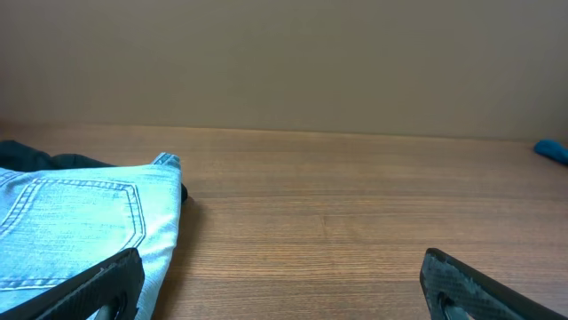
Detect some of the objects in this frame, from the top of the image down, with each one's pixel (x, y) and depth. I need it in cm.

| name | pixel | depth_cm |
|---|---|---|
| dark green cloth | [14, 156] | 36.6 |
| light blue denim jeans | [55, 226] | 26.5 |

